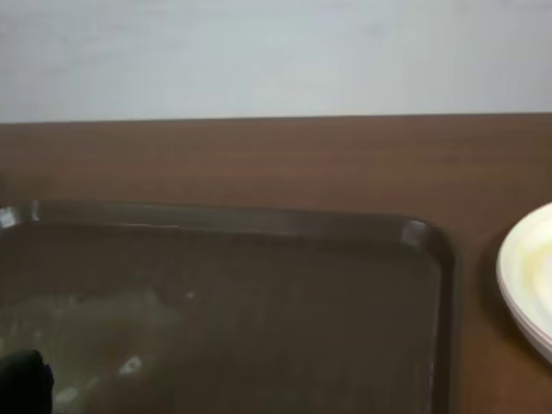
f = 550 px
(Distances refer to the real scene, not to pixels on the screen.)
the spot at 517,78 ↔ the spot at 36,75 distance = 57.2 cm
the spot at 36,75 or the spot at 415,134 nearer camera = The spot at 415,134
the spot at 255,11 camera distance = 58.8 cm
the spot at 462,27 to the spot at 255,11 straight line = 21.9 cm
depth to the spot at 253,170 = 54.0 cm
